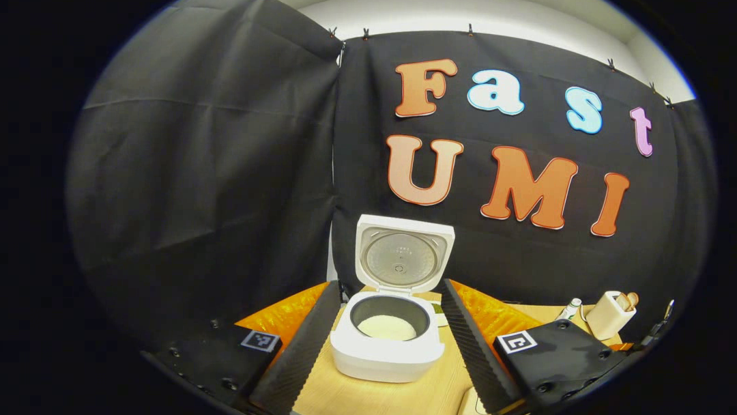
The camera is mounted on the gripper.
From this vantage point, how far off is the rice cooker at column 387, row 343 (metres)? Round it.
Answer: 0.37 metres
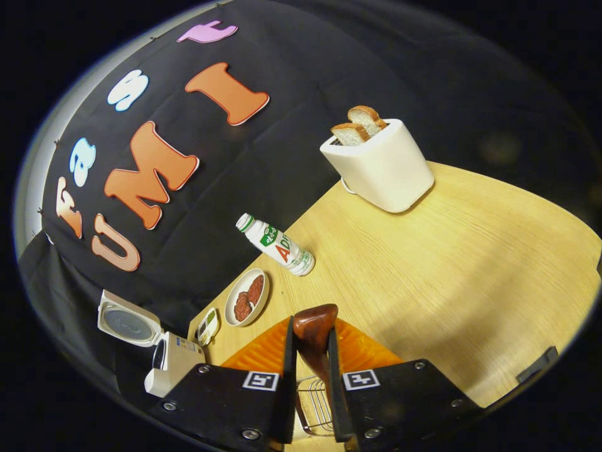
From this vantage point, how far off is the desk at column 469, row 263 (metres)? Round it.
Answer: 0.18 metres
